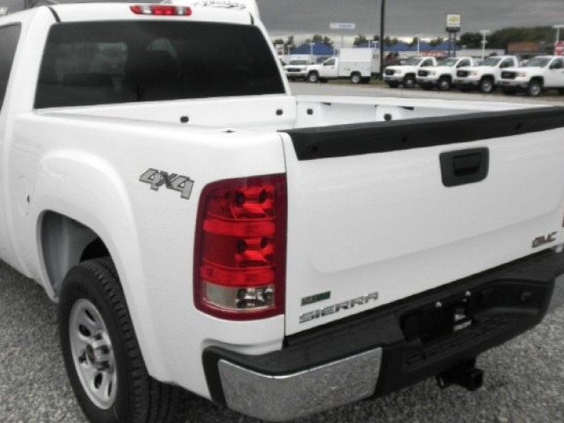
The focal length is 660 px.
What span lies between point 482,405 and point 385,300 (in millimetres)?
1176

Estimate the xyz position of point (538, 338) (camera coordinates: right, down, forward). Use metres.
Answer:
(1.50, 0.75, 3.94)

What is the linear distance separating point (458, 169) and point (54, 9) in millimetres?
2354

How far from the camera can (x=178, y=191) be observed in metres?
2.13

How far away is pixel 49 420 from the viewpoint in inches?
117

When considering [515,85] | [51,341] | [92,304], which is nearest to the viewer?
[92,304]

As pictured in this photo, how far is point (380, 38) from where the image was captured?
4885cm

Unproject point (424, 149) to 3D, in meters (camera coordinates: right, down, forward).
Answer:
(0.50, -0.22, 2.35)

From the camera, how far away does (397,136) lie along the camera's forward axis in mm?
2251

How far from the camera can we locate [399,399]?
10.6ft

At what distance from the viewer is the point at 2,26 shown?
3.76m

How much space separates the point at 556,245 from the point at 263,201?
1.76 meters

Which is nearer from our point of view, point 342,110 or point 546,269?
point 546,269

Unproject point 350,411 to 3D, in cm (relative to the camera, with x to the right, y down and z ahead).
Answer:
(32, 95, 311)

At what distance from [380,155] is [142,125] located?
3.00 ft

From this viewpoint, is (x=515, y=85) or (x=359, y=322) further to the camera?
(x=515, y=85)

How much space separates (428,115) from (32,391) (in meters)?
2.62

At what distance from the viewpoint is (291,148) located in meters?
2.02

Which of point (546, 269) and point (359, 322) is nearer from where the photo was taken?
point (359, 322)

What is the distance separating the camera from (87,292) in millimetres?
2638

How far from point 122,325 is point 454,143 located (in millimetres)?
1420

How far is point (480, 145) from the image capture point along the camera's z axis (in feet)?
8.40

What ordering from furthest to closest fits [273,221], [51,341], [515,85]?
1. [515,85]
2. [51,341]
3. [273,221]
